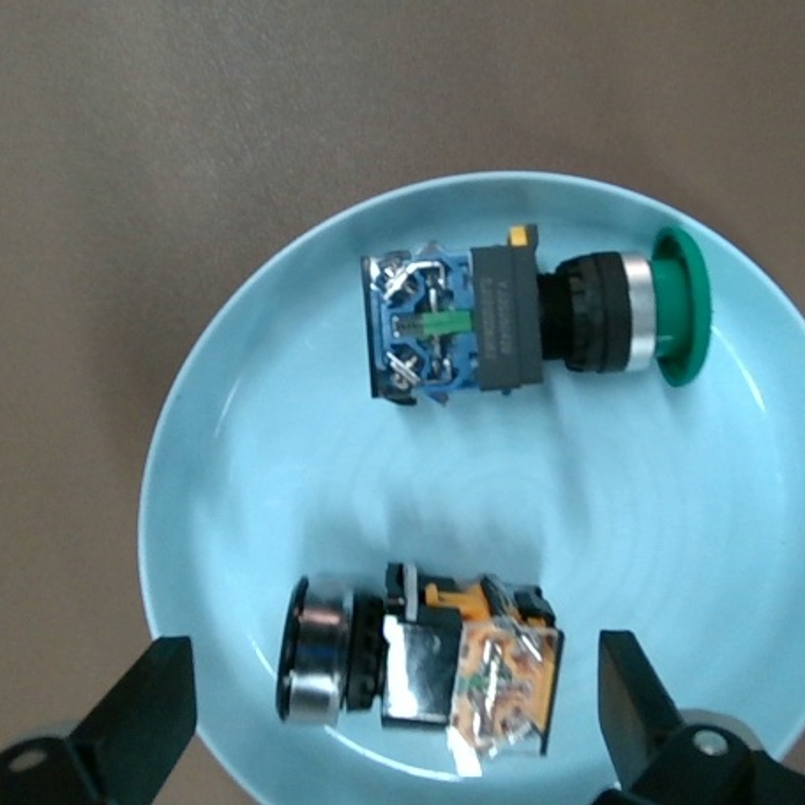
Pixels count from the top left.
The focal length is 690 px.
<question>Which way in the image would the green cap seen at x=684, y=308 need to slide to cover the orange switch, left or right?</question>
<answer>Left</answer>
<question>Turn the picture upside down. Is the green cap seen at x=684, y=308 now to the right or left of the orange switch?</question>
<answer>Left</answer>
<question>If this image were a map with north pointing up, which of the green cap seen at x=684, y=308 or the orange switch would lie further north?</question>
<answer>The green cap</answer>
